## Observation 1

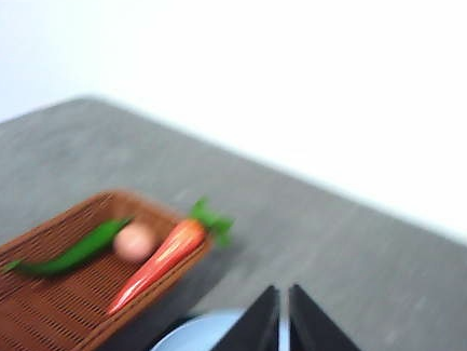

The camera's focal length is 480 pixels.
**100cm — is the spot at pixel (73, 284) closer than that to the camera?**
Yes

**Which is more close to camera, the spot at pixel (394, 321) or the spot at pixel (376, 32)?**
spot at pixel (394, 321)

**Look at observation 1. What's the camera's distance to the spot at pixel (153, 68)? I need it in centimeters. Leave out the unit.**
102

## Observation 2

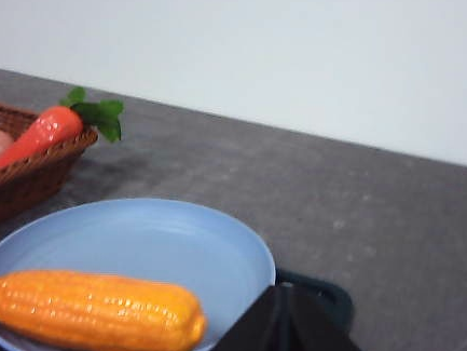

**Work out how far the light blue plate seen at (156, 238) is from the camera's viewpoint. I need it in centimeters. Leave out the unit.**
43

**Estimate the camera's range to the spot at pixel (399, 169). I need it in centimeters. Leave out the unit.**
65

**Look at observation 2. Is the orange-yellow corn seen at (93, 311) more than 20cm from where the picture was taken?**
Yes

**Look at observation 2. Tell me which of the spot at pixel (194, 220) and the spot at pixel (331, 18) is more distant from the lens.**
spot at pixel (331, 18)

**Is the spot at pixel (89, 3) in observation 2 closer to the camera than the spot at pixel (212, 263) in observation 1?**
No

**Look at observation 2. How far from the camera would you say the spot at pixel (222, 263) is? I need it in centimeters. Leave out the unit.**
40

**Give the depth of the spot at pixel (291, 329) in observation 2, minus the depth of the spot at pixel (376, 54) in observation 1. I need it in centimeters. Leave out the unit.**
-65

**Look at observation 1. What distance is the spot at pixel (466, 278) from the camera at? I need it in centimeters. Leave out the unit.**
70

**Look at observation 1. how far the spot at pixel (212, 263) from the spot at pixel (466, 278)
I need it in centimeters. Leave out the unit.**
38

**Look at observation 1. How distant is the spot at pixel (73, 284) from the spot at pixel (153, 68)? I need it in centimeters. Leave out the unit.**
53

